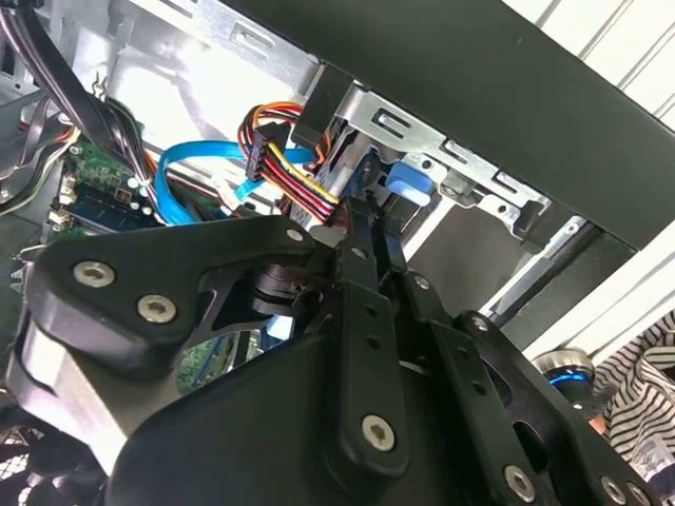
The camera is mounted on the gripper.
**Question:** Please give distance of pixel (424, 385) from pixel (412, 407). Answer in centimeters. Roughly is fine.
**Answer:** 1 cm.

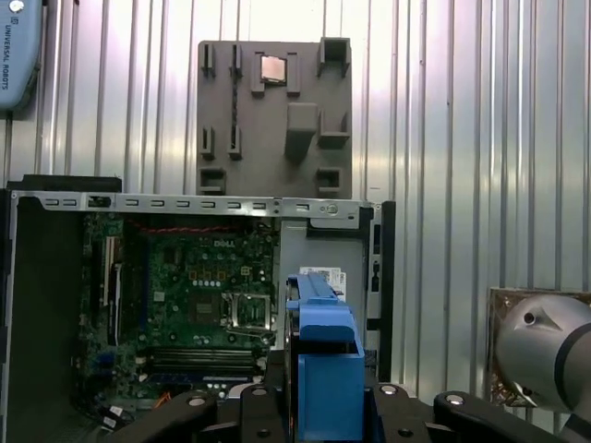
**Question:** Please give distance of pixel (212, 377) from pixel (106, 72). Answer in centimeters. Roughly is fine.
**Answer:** 43 cm.

